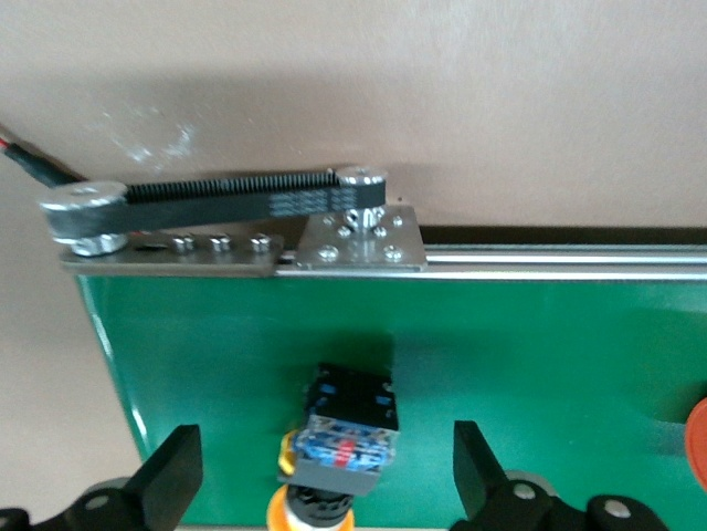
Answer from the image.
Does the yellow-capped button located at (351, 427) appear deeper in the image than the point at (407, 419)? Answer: nope
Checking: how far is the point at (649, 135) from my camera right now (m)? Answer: 0.197 m
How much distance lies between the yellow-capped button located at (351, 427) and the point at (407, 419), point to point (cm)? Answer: 3.5 cm
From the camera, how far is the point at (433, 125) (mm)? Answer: 197 mm
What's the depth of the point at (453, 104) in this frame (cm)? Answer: 19.2 cm
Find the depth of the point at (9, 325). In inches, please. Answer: 10.0 in
